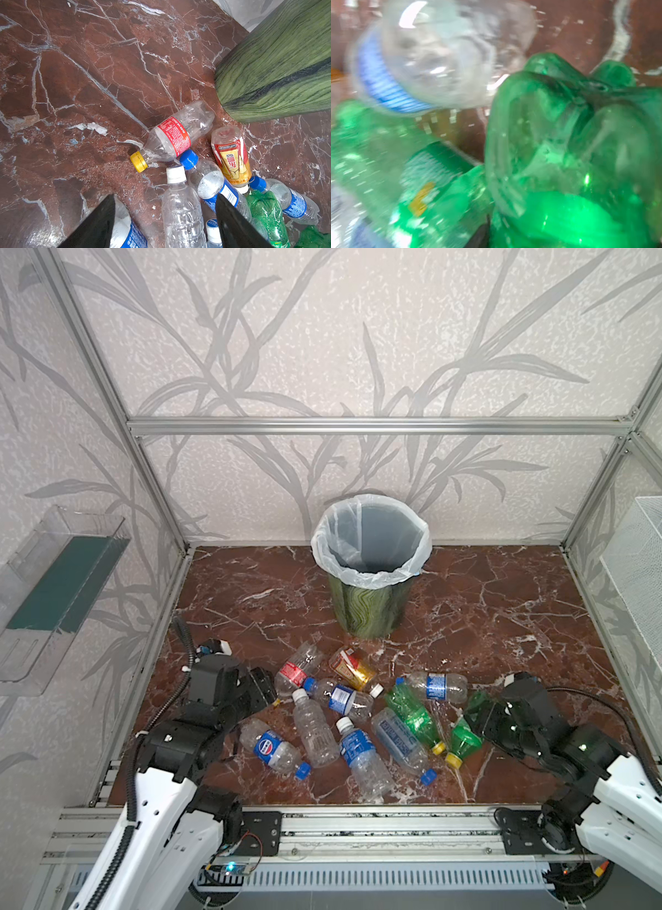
[request] Check whether the distance from the camera to the spot at x=358, y=95 exceeds 13cm. (Y/N)
[reply] Y
[request] The spot at x=391, y=48 is how far from the spot at x=579, y=60? Tell me briefly.
[reply] roughly 8.5cm
[request] Next: the spot at x=579, y=60 or the spot at x=379, y=223, which is closer to the camera? Tell me briefly.
[reply] Looks like the spot at x=579, y=60.
[request] what is distance of the spot at x=391, y=48 to the camera
Tell me briefly.
[reply] 11.3cm or so.
